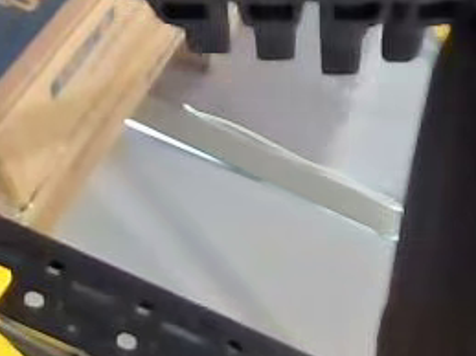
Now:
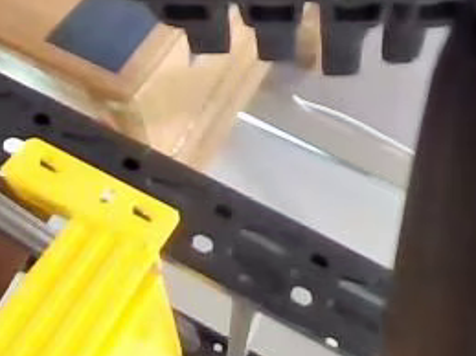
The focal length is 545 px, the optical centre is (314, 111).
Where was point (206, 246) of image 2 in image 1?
[38, 301]
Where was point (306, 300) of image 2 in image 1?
[130, 344]
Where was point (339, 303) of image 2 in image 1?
[164, 343]
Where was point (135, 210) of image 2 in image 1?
out of view
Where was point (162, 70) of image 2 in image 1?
[20, 108]
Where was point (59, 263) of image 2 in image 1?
out of view
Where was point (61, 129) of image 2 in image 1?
out of view
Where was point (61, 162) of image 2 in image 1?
out of view
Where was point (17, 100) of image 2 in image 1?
out of view
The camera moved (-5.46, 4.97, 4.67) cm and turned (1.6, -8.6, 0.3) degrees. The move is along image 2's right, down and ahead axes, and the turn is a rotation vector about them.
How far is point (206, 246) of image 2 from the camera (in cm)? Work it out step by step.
In image 1: (38, 301)
Lens distortion: small
Without the rotation = (38, 301) rotated by (-1.6, 8.6, -0.3) degrees = (133, 307)
Parallax in x = 133 − 206 = -73 px
Pixels from centre = 133 − 314 = -181 px
Depth = (focal length × move right − pixels from centre × move ahead) ÷ parallax = (545 × (-5.46) − (-181) × 4.67) ÷ (-73) = (-2975.7 − (-845.27)) ÷ (-73) = -2130.43 ÷ (-73) = 29.2 cm
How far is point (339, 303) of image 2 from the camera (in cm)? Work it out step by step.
In image 1: (164, 343)
Lens distortion: small
Without the rotation = (164, 343) rotated by (-1.6, 8.6, -0.3) degrees = (249, 355)
Parallax in x = 249 − 339 = -90 px
Pixels from centre = 249 − 314 = -65 px
Depth = (focal length × move right − pixels from centre × move ahead) ÷ parallax = (545 × (-5.46) − (-65) × 4.67) ÷ (-90) = (-2975.7 − (-303.55)) ÷ (-90) = -2672.15 ÷ (-90) = 29.7 cm
